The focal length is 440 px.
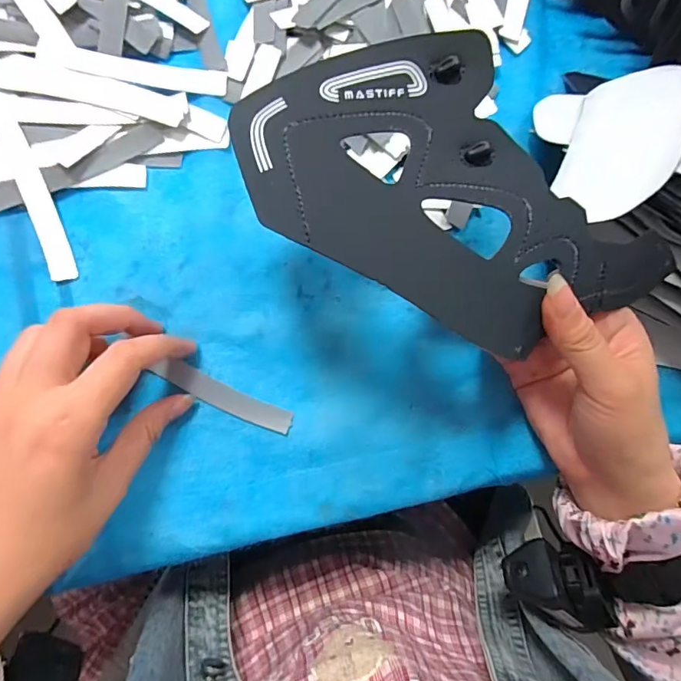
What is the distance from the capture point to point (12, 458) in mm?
178

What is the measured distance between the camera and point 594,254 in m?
0.20

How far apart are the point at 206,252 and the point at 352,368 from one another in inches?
4.25

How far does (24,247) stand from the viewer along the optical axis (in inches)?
9.60

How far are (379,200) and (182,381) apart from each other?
147 millimetres

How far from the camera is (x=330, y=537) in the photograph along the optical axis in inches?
14.62

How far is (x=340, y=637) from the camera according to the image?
229 mm

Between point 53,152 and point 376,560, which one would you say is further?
point 376,560

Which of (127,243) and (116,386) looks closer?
(116,386)

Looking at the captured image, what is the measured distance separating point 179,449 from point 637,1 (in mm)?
384

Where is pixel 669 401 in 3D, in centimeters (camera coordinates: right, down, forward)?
(20.8, 3.9, 27.9)

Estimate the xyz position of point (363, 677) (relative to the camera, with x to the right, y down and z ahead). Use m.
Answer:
(0.011, 0.153, 0.200)

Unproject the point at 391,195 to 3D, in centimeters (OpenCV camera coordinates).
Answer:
(2.2, -6.2, 18.7)

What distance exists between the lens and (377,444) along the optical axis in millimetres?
253

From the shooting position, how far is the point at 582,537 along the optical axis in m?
0.25

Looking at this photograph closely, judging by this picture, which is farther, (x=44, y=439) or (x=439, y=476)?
(x=439, y=476)

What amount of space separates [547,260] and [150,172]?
222 mm

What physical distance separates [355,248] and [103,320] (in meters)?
0.13

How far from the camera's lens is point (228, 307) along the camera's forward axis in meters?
0.25

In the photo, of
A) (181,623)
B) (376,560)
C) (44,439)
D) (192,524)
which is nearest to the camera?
(44,439)

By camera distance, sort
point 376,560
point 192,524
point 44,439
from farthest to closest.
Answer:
1. point 376,560
2. point 192,524
3. point 44,439

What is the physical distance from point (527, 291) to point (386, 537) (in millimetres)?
259

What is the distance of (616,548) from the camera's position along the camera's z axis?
0.23 metres
